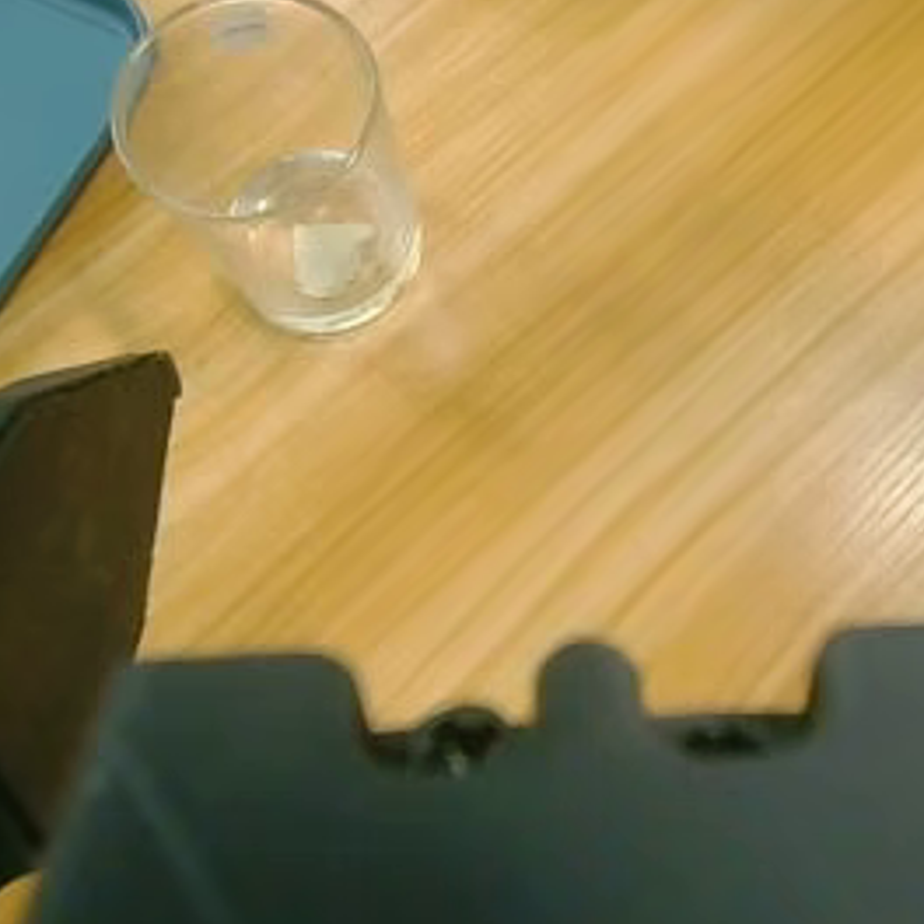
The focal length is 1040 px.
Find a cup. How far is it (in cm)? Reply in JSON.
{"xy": [246, 103], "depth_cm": 32.7}
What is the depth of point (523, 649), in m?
0.31
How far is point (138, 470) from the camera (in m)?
0.11
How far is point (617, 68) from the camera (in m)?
0.37
